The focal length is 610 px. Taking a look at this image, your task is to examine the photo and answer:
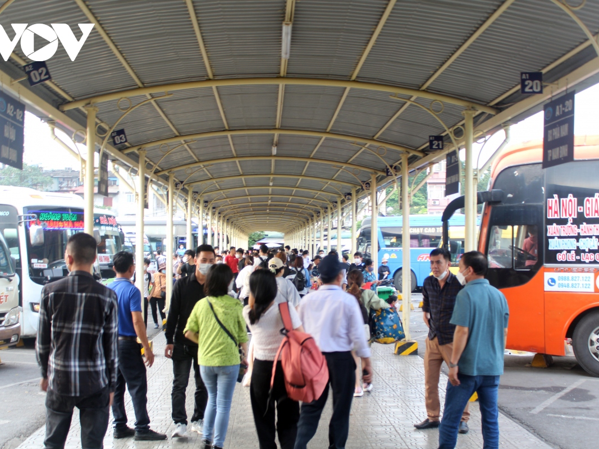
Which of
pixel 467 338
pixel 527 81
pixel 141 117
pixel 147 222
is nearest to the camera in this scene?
pixel 467 338

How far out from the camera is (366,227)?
29998 mm

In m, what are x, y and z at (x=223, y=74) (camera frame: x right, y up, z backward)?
(-0.99, 1.96, -7.89)

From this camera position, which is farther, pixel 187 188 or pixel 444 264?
pixel 187 188

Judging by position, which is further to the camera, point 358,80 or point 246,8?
point 358,80

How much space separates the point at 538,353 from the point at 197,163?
8164 millimetres

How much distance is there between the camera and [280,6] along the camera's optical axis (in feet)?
19.7

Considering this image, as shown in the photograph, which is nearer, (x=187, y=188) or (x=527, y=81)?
(x=527, y=81)

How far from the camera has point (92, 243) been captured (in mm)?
3754

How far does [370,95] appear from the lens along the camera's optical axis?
348 inches

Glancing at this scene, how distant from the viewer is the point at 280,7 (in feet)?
19.7

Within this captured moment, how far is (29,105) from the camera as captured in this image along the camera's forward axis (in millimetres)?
7509

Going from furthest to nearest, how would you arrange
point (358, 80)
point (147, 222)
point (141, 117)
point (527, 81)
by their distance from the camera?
point (147, 222)
point (141, 117)
point (358, 80)
point (527, 81)

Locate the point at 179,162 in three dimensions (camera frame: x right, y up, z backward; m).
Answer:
(-2.74, 1.42, -13.91)

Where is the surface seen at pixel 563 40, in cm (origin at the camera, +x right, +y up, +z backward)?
(267, 187, -615)

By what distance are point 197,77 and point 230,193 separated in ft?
51.9

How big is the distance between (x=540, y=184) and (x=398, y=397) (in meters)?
4.17

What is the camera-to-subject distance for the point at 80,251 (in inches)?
143

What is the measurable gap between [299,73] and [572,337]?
5.44 m

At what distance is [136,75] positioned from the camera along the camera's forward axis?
763cm

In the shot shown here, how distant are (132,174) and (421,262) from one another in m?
16.0

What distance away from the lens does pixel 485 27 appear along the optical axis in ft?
20.2

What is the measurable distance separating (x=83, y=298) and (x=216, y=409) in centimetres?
181
